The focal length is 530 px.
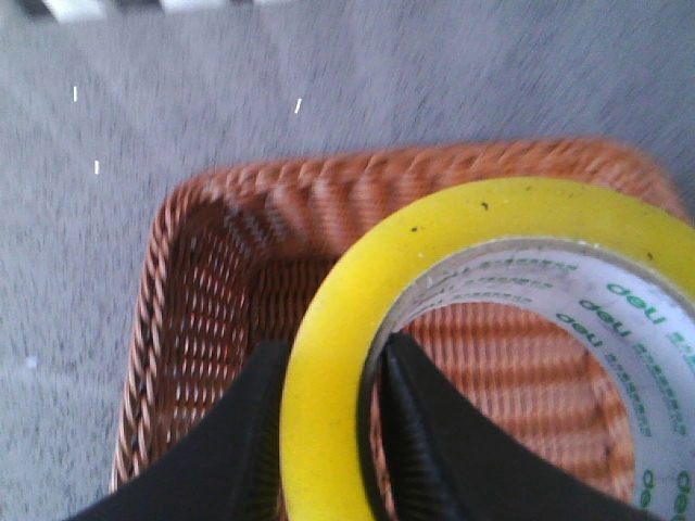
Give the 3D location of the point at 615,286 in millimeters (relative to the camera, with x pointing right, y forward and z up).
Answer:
(55, 111, -10)

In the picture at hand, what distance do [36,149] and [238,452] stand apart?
0.39m

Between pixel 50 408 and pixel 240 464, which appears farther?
pixel 50 408

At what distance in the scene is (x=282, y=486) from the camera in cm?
8.9

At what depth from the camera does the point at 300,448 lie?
8.9 cm

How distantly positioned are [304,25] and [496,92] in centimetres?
15.4

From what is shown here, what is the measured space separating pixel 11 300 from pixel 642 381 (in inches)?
13.70

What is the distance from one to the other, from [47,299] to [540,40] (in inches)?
14.40

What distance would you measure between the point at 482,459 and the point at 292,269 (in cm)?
24.8

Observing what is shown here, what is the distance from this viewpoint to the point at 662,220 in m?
0.10

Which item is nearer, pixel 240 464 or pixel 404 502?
pixel 240 464

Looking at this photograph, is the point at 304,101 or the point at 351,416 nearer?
the point at 351,416

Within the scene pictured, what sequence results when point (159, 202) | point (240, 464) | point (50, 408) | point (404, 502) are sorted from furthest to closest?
point (159, 202) > point (50, 408) > point (404, 502) > point (240, 464)

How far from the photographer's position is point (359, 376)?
0.09m

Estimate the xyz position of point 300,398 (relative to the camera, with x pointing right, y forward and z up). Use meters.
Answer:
(-0.008, 0.092, -0.028)

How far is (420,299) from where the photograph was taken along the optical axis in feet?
0.35

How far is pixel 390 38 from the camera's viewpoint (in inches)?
15.26

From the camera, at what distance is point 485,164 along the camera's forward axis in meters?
0.26

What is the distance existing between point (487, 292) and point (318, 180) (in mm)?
147

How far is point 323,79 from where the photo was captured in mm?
378

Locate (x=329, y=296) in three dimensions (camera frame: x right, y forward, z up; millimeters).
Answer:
(-3, 99, -11)

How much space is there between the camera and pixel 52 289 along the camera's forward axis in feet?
1.10

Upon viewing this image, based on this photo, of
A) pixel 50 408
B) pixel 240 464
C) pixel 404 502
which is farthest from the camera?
pixel 50 408
